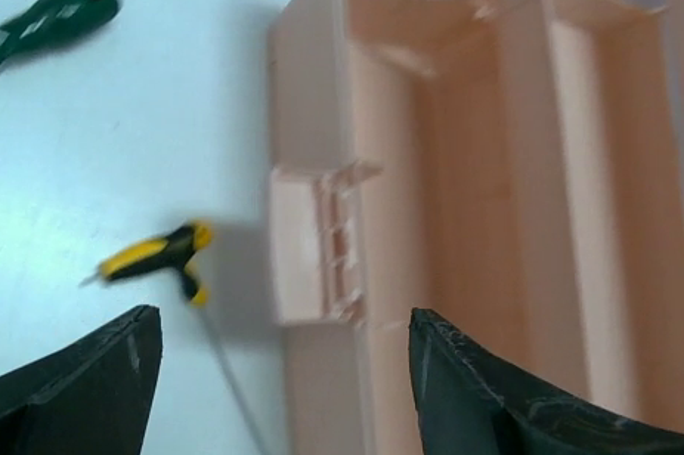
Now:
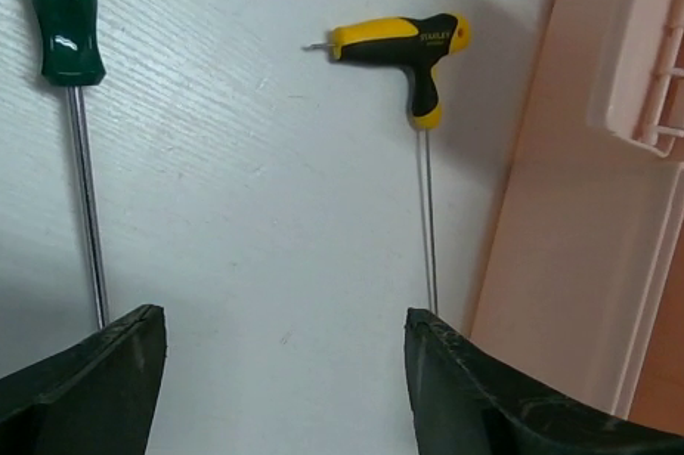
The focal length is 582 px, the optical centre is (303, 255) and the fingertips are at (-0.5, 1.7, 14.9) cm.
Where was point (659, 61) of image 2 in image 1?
[323, 256]
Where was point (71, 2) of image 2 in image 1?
out of view
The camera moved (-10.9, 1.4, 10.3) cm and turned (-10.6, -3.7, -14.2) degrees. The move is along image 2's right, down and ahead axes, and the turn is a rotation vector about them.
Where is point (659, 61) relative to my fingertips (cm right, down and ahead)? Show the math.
Match in image 1: (323, 256)
Lens distortion: small
Without the rotation = (323, 256) rotated by (10.6, 3.7, 14.2) degrees = (374, 158)
Parallax in x = 374 - 659 = -285 px
Pixels from centre = 374 - 303 = 71 px
Depth = (focal length · move right - pixels from centre · move ahead) / parallax = (582 · (-10.9) - 71 · 10.3) / (-285) = (-6343.8 - 731.3) / (-285) = -7075.1 / (-285) = 24.8 cm
Right of the camera ≈ 15.4 cm
Down from the camera ≈ -8.4 cm
Offset = (right, down, depth) - fingertips = (15.4, -8.4, 24.8) - (-0.5, 1.7, 14.9) = (15.9, -10.1, 9.9) cm
If I closed now, would that point be between the fingertips? no
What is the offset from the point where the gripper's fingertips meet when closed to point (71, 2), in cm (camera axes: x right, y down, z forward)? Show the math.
Match in image 1: out of view, so can't triangulate
Estimated depth ≈ 19.7 cm
Right of the camera = (x - centre x) · depth / focal length = (71 - 303) · 19.7 / 582 = -7.9 cm
Down from the camera = (y - centre y) · depth / focal length = (2 - 255) · 19.7 / 582 = -8.6 cm
Offset = (right, down, depth) - fingertips = (-7.9, -8.6, 19.7) - (-0.5, 1.7, 14.9) = (-7.4, -10.3, 4.8) cm
If I closed now, would that point be between the fingertips? no
